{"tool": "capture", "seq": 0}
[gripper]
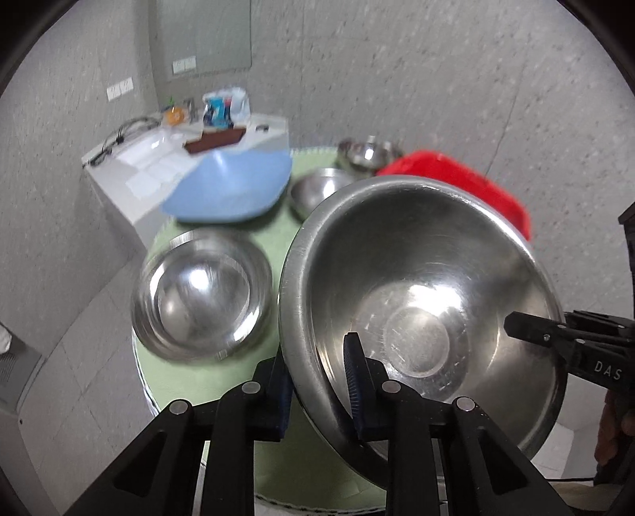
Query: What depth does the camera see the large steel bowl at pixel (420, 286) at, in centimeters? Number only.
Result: 19.4
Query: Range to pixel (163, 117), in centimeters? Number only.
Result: 96.6
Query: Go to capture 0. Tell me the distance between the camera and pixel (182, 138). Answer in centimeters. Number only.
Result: 94.2
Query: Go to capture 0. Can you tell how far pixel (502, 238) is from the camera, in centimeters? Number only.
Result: 15.3
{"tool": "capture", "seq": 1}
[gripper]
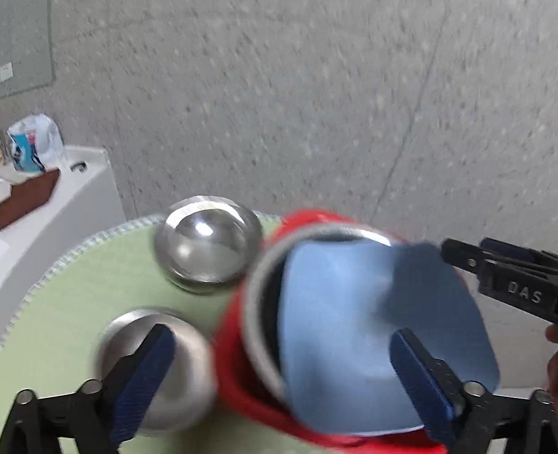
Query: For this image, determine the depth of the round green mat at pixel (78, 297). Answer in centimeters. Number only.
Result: 28.2
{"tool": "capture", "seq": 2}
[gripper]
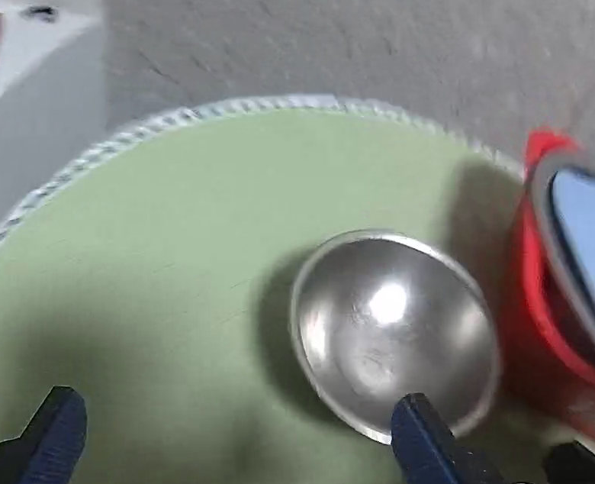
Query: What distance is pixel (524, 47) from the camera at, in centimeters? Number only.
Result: 45.6
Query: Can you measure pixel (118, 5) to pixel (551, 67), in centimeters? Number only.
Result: 54.6
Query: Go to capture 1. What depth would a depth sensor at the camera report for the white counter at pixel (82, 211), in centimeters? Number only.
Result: 51.1
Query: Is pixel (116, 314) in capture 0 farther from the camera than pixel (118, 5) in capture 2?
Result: Yes
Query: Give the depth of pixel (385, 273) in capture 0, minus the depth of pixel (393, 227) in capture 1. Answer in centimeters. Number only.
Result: -30.7
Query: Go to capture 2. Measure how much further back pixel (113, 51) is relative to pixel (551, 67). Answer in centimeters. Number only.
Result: 13.4
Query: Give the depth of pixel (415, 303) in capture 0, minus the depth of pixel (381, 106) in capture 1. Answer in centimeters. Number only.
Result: -16.2
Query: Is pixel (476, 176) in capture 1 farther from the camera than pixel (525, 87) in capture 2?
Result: No
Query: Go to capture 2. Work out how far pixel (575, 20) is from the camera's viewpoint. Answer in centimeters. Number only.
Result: 40.8
